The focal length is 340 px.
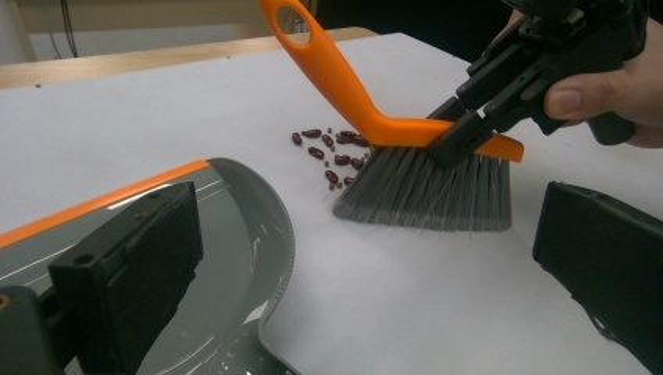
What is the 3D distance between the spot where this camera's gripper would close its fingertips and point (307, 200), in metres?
0.15

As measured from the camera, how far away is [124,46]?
4.443 ft

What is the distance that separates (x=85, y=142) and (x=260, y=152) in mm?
134

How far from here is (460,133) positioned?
0.698 ft

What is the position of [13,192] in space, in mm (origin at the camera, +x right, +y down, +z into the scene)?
(-200, 3, 212)

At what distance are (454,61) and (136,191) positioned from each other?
56.3cm

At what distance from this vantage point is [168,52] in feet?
1.53

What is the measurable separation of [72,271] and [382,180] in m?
0.20

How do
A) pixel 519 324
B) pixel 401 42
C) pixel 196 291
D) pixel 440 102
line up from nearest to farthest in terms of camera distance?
pixel 196 291
pixel 519 324
pixel 440 102
pixel 401 42

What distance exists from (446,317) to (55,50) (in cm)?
159.1

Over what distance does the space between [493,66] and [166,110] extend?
28.1 cm

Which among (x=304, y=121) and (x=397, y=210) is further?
(x=304, y=121)

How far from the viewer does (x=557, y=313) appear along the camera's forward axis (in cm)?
21.6

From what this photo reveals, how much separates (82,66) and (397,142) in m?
0.38

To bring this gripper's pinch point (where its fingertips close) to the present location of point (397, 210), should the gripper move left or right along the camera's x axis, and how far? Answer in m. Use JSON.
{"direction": "right", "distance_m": 0.038}

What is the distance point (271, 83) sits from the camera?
0.40m

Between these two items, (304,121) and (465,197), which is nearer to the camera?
(465,197)

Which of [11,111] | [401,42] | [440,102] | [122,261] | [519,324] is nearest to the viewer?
[122,261]

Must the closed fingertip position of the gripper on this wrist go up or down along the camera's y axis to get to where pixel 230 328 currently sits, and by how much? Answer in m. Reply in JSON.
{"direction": "down", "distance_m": 0.069}

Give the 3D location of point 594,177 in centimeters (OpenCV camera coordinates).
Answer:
(28.6, -1.1, 36.6)

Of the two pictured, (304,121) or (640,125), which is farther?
(304,121)

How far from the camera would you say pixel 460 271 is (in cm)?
22.9

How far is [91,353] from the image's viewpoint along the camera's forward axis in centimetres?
6.1

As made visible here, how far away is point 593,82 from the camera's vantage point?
0.597 ft

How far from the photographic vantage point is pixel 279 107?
36.0 centimetres

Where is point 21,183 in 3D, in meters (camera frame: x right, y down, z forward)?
(-0.202, -0.003, 0.219)

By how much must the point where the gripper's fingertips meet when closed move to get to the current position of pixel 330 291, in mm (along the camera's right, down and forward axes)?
(-10, 59, 88)
